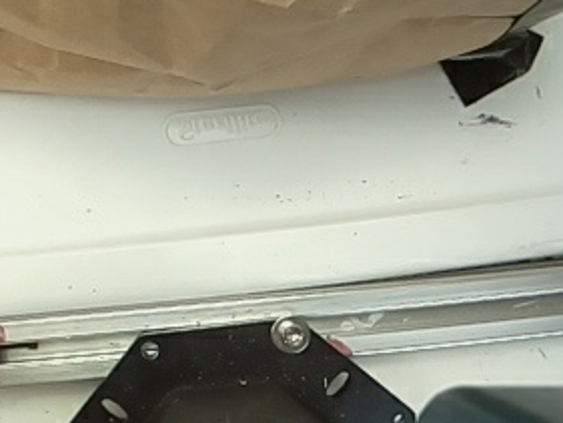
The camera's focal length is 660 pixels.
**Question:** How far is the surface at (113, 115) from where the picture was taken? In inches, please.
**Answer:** In camera coordinates, the surface at (113, 115) has a depth of 11.5 inches.

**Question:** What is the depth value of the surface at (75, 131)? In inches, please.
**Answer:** The range from the camera to the surface at (75, 131) is 11.4 inches.

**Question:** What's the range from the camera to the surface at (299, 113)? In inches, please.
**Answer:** Along the camera's viewing axis, the surface at (299, 113) is 12.1 inches out.

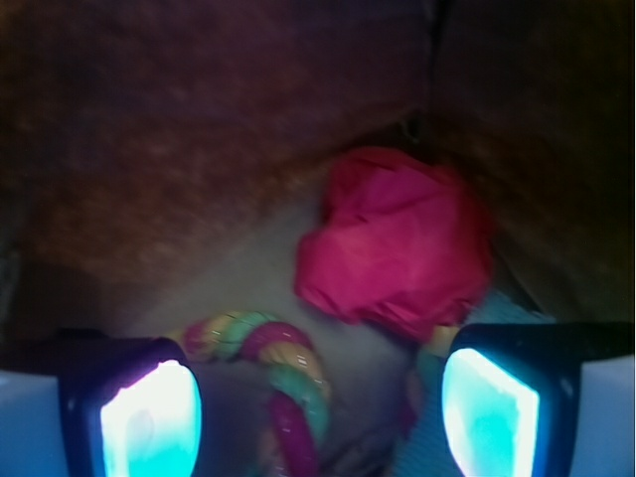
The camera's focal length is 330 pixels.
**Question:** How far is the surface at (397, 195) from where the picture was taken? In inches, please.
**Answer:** In camera coordinates, the surface at (397, 195) has a depth of 3.4 inches.

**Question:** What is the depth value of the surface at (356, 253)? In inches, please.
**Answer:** The range from the camera to the surface at (356, 253) is 3.4 inches.

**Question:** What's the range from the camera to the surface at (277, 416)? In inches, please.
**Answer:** Along the camera's viewing axis, the surface at (277, 416) is 3.8 inches out.

